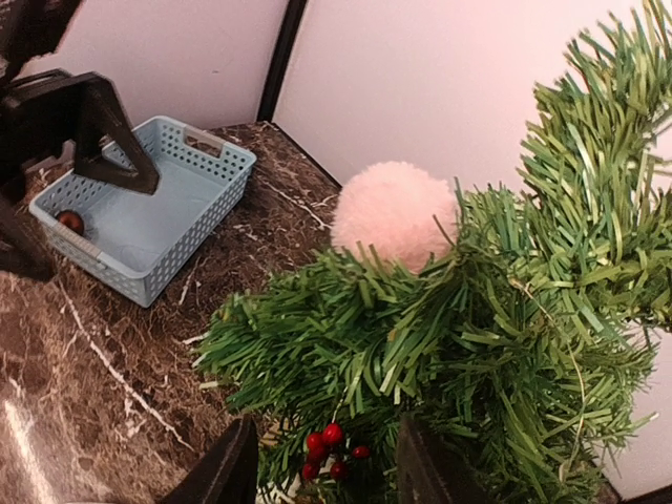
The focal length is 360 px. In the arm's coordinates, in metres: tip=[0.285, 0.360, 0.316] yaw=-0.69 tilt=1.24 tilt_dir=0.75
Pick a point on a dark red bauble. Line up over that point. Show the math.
Dark red bauble: pixel (332, 436)
Where the gripper would land: (281, 466)
Error right in the picture ≈ 0.013 m
Error up in the picture ≈ 0.008 m
Picture right, in the arm's axes = (cos(yaw), sin(yaw)) = (cos(-0.69), sin(-0.69)) = (0.771, -0.637)
Picture up, in the arm's axes = (-sin(yaw), cos(yaw)) = (0.637, 0.771)
Move = error right · picture right + error up · picture up = 0.013 · (0.771, -0.637) + 0.008 · (0.637, 0.771) = (0.015, -0.002) m
Goal = tip + move = (0.285, 0.360) + (0.015, -0.002) = (0.300, 0.358) m
Distance to move = √(0.015² + (-0.002)²) = 0.015 m
Already lined up (within 0.02 m)? 0.015 < 0.02, so yes
